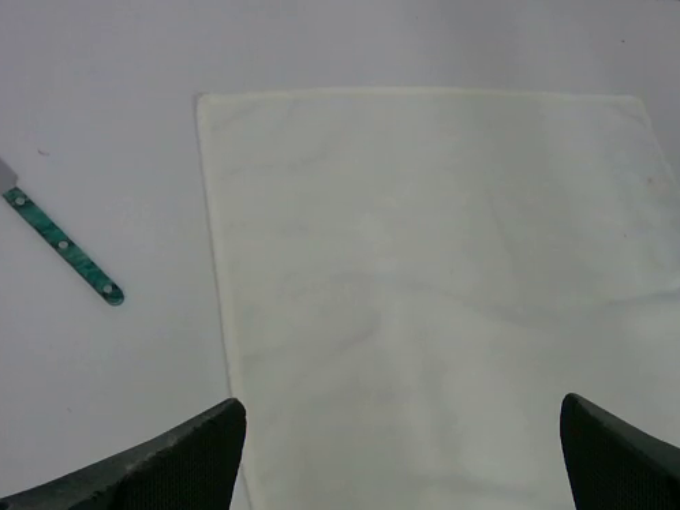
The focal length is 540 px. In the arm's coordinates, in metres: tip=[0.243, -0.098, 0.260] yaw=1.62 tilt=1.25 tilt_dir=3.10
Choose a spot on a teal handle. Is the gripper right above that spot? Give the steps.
Teal handle: at (70, 251)
Where the gripper would land: (311, 477)
Gap right in the image ≈ -0.181 m
Gap up in the image ≈ 0.151 m
Image right, in the arm's axes = (cos(yaw), sin(yaw)) = (cos(1.62), sin(1.62)) = (-0.049, 0.999)
Image up, in the arm's axes = (-sin(yaw), cos(yaw)) = (-0.999, -0.049)
Move = gap right × image right + gap up × image up = -0.181 × (-0.049, 0.999) + 0.151 × (-0.999, -0.049) = (-0.142, -0.188) m
New position = tip + move = (0.243, -0.098) + (-0.142, -0.188) = (0.101, -0.286) m
Distance to move = √((-0.142)² + (-0.188)²) = 0.236 m
Lined up (within 0.02 m)? 0.236 ≥ 0.02, so no
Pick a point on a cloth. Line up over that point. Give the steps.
Cloth: at (445, 259)
Where the gripper would land: (311, 477)
Gap right in the image ≈ 0.104 m
Gap up in the image ≈ 0.181 m
Image right, in the arm's axes = (cos(yaw), sin(yaw)) = (cos(1.62), sin(1.62)) = (-0.049, 0.999)
Image up, in the arm's axes = (-sin(yaw), cos(yaw)) = (-0.999, -0.049)
Move = gap right × image right + gap up × image up = 0.104 × (-0.049, 0.999) + 0.181 × (-0.999, -0.049) = (-0.186, 0.095) m
New position = tip + move = (0.243, -0.098) + (-0.186, 0.095) = (0.057, -0.003) m
Distance to move = √((-0.186)² + 0.095²) = 0.209 m
Lined up before the move (within 0.02 m)? 0.209 ≥ 0.02, so no
